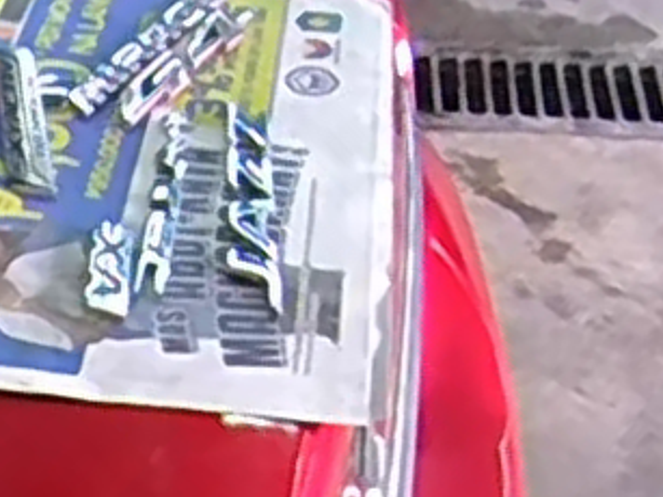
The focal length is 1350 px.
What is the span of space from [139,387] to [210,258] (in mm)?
81

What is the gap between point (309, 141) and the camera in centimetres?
63.3

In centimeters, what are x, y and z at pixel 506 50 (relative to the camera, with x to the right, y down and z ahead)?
(37.5, -42.5, 291.4)

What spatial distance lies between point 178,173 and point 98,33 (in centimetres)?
12.7

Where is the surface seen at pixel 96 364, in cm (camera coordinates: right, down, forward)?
(-9.0, 4.4, 51.3)

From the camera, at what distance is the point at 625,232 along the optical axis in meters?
2.357

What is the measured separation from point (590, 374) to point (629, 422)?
101 mm

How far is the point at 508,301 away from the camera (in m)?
2.176

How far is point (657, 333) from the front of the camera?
213.2 centimetres

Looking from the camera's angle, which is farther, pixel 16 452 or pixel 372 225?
pixel 372 225

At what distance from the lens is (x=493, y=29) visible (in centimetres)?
292.2

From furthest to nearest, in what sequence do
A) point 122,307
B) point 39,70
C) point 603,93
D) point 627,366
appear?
1. point 603,93
2. point 627,366
3. point 39,70
4. point 122,307

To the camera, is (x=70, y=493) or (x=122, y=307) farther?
(x=122, y=307)

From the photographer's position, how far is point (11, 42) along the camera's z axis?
687 mm

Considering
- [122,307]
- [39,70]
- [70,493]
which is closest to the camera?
[70,493]

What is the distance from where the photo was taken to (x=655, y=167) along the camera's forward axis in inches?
99.66

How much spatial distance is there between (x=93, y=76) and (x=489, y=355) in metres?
0.576

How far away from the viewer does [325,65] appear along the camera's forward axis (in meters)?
0.690

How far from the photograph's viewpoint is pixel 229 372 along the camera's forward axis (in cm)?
51.4

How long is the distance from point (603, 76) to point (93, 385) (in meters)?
2.467

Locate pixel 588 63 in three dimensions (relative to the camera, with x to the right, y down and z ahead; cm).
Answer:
(53.7, -38.7, 285.1)

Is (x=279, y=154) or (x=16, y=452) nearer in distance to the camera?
(x=16, y=452)

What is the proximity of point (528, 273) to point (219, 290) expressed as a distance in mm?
1733
